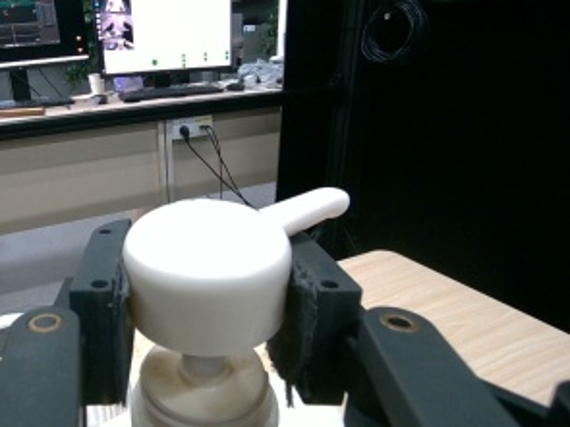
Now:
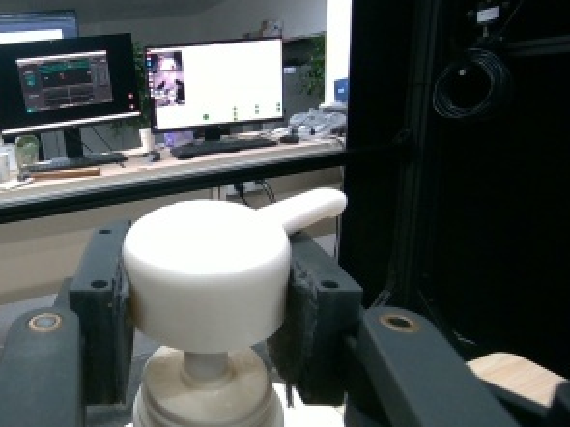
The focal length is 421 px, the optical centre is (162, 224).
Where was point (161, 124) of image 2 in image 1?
[109, 68]
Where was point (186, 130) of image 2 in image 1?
[135, 76]
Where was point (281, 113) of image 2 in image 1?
[229, 61]
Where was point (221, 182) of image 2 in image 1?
[158, 117]
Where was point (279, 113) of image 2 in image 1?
[227, 61]
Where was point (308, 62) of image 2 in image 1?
[267, 21]
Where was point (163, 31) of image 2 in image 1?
out of view
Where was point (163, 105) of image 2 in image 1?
[111, 48]
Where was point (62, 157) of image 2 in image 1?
[9, 100]
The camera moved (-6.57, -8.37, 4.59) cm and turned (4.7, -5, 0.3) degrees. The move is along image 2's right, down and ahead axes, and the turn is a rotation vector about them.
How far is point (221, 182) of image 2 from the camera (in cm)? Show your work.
In image 1: (158, 117)
Lens distortion: small
With the camera's turn undone = (158, 117) rotated by (-4.7, 5, -0.3) degrees = (194, 153)
Parallax in y = 153 - 182 = -29 px
Pixels from centre = 153 - 224 = -71 px
Depth = (focal length · move down - pixels from centre · move ahead) / parallax = (421 · (-8.37) - (-71) · 4.59) / (-29) = (-3523.77 - (-325.89)) / (-29) = -3197.88 / (-29) = 110.3 cm
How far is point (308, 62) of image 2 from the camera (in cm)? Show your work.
In image 1: (267, 21)
Lens distortion: small
With the camera's turn undone = (267, 21) rotated by (-4.7, 5, -0.3) degrees = (302, 57)
Parallax in x = 302 - 308 = -6 px, too small to triangulate
Depth ≈ 491.9 cm
